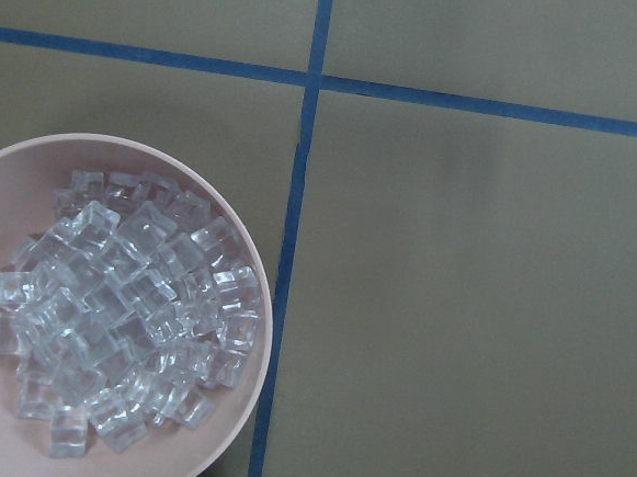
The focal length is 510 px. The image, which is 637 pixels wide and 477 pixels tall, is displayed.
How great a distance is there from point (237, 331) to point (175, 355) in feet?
0.135

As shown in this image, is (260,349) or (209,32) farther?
(209,32)

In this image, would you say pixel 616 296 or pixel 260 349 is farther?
pixel 616 296

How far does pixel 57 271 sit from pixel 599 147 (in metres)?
0.373

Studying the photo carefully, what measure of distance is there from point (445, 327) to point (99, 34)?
0.323 meters

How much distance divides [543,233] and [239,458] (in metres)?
0.274

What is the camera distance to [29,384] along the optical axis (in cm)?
32.0

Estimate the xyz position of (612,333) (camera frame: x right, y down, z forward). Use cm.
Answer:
(21.3, 6.9, 36.5)

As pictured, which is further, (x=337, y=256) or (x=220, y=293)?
(x=337, y=256)

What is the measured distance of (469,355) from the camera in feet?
1.200

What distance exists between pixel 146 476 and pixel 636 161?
387 millimetres

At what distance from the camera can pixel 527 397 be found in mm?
367

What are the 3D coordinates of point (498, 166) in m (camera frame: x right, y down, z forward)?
(0.129, -0.052, 0.362)

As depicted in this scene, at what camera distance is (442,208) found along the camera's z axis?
363 mm

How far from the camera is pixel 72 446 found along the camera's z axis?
1.017ft

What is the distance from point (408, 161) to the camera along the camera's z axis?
362mm

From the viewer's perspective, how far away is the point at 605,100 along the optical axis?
361 mm

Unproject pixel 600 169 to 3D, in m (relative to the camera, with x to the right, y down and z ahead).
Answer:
(0.202, -0.050, 0.362)

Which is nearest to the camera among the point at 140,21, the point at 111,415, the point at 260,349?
the point at 260,349

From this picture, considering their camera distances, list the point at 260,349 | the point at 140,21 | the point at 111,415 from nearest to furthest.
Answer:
1. the point at 260,349
2. the point at 111,415
3. the point at 140,21

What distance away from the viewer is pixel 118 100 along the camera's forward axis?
361 millimetres

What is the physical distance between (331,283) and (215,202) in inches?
4.61

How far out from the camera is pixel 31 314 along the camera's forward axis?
1.021 ft
